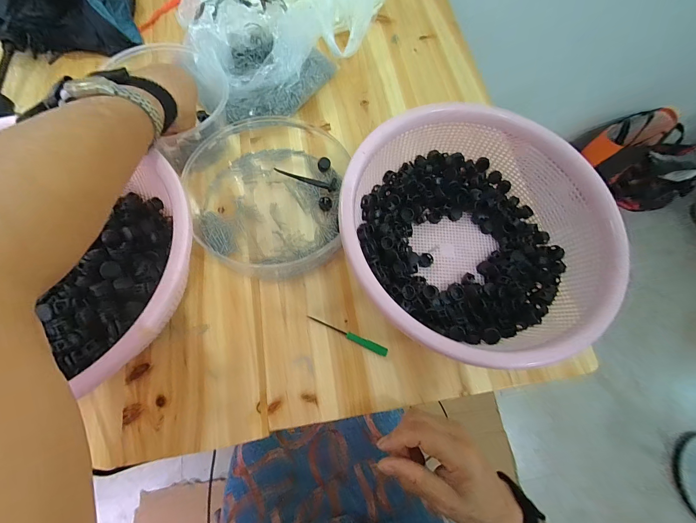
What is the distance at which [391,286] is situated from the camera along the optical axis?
320mm

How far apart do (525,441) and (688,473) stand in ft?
1.613

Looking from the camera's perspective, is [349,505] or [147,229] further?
[349,505]

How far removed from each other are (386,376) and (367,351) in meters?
0.033

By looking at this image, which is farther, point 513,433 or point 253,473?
point 513,433

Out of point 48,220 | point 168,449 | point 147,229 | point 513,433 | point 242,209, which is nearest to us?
point 48,220

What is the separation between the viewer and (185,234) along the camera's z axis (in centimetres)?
26.7

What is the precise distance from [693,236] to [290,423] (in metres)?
1.773

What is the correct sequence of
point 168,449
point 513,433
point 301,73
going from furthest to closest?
point 513,433 → point 301,73 → point 168,449

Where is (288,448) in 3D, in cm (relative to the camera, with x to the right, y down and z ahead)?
(-10.6, 33.5, 53.8)

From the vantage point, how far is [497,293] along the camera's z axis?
339 millimetres

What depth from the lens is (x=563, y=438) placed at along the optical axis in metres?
1.013

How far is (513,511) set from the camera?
0.257 metres

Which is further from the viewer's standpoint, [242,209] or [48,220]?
[242,209]

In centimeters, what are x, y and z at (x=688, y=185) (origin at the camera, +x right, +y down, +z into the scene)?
(137.7, -30.6, 121.4)

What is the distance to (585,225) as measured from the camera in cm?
31.9

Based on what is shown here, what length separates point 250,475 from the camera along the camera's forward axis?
0.496 m

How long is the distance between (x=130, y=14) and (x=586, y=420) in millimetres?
1599

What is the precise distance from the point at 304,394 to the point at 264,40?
0.497m

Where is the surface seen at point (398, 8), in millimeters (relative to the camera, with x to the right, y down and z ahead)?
(94, -477, 566)

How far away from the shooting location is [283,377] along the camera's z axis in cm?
32.5

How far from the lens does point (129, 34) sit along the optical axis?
464 mm

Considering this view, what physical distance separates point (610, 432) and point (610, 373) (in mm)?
278
